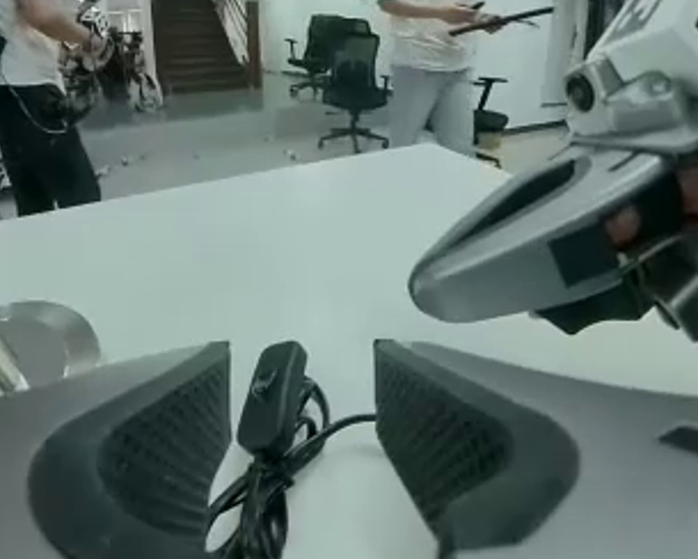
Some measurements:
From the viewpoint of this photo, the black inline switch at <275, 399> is 0.2m away.
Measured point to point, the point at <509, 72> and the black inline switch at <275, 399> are 4.0m apart.
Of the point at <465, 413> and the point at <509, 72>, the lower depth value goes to the point at <465, 413>.
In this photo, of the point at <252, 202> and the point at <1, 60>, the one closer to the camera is the point at <252, 202>.
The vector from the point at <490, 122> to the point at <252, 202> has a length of 2.5m.
